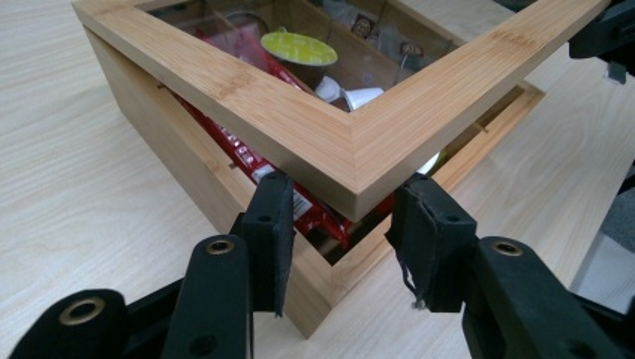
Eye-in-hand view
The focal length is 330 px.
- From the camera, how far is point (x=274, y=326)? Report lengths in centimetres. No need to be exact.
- approximately 19cm
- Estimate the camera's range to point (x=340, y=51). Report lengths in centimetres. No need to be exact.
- approximately 26cm
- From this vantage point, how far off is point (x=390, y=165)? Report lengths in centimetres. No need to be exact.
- approximately 9cm
